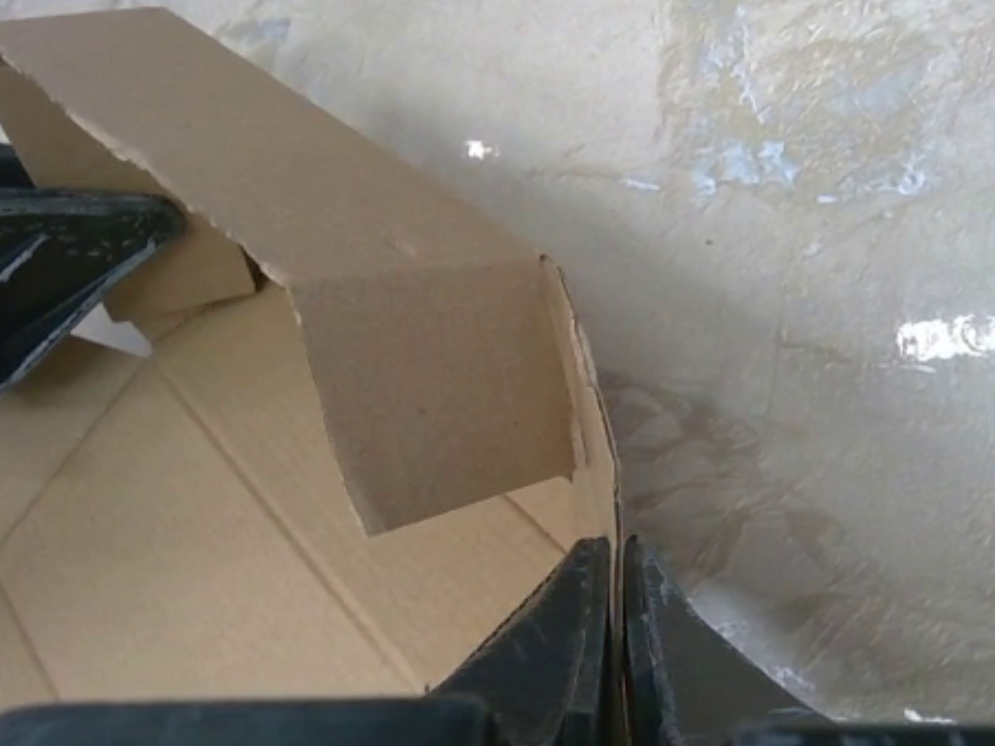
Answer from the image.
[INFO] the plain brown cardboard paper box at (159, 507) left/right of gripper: left
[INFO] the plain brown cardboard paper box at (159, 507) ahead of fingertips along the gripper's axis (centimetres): 7.5
